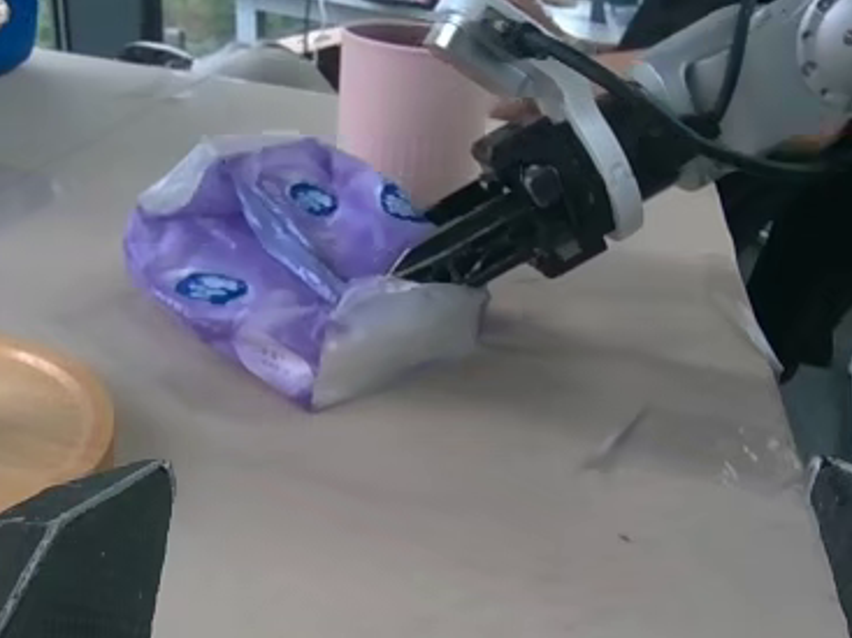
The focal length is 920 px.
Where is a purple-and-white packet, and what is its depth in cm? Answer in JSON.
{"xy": [275, 235], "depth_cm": 34.6}
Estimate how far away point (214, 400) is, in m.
0.315
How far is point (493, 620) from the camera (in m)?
0.242
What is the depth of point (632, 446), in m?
0.323
